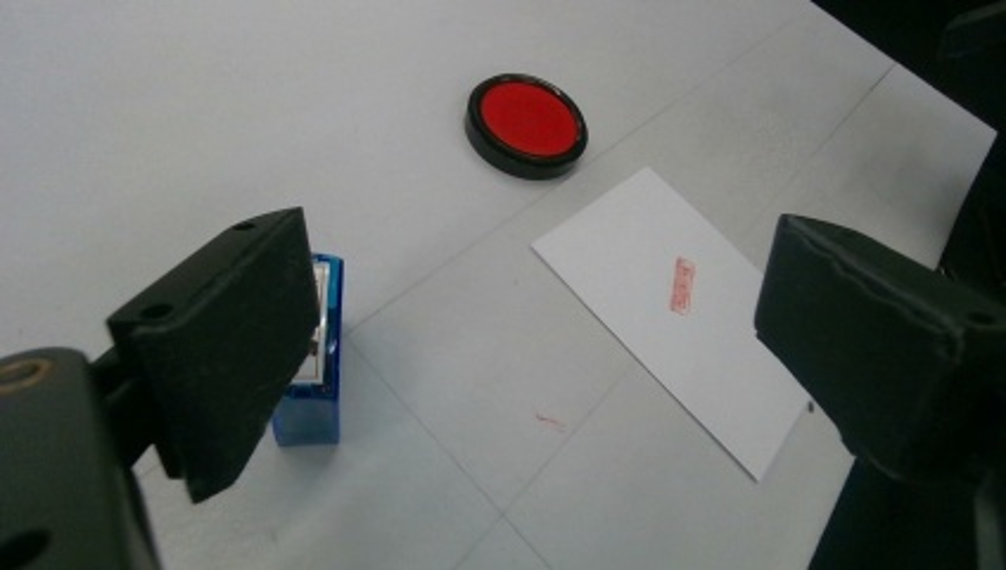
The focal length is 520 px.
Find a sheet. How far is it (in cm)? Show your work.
Location: (677, 321)
Edge pixels: (591, 205), (796, 416)
Size in pixels = sqrt((796 - 591)^2 + (416 - 205)^2) = 294 px
Actual size: about 14.7 cm
Distance = focal length * actual size / size in pixels = 520 * 14.7 / 294 = 26.0 cm
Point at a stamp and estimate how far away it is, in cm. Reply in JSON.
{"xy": [314, 397], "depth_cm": 14.9}
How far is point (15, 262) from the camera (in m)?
0.184
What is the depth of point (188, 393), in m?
0.064
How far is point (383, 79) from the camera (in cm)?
28.2
